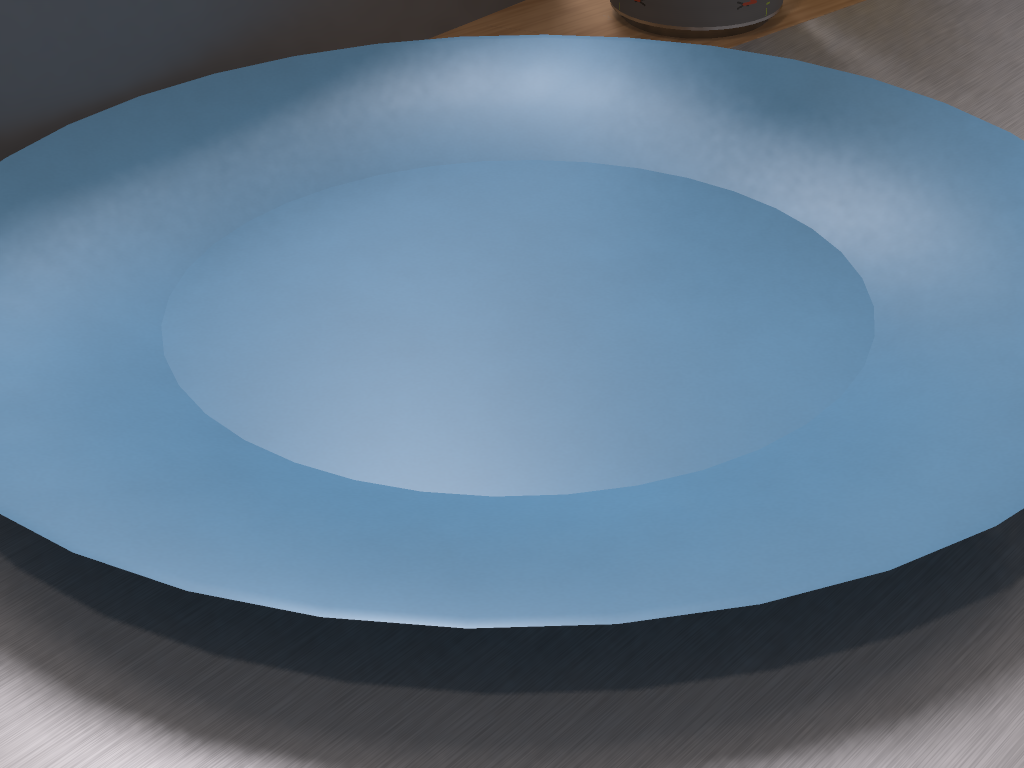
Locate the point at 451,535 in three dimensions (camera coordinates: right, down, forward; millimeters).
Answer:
(-10, 26, 331)

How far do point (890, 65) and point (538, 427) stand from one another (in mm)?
229

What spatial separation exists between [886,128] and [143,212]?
0.182m

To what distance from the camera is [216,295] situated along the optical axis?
42.4cm

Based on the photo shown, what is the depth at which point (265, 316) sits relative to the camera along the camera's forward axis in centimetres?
41.5

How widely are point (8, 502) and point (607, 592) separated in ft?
0.346

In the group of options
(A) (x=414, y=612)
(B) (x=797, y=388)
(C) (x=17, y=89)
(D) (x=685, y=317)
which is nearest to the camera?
(A) (x=414, y=612)

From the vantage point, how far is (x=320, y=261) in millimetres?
438

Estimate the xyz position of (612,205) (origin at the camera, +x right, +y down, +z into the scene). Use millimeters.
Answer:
(24, -43, 462)

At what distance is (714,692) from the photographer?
310 mm

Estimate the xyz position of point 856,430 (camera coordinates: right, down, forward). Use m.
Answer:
(0.065, 0.009, 0.364)

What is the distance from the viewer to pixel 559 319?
412mm

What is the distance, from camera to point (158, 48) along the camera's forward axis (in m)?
0.497

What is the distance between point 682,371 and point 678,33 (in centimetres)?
20.6

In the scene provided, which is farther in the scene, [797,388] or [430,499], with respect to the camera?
[797,388]

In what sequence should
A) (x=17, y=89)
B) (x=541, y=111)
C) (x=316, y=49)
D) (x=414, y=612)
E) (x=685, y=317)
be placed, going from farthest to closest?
(x=316, y=49) → (x=541, y=111) → (x=17, y=89) → (x=685, y=317) → (x=414, y=612)

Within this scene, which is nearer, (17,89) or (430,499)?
(430,499)

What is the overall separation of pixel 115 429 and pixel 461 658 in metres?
0.089

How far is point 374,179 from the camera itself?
1.566 ft

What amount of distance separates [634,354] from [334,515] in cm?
8.8

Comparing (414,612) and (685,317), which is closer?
(414,612)

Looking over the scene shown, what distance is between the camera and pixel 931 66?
550 mm

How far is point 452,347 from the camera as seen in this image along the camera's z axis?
15.83 inches
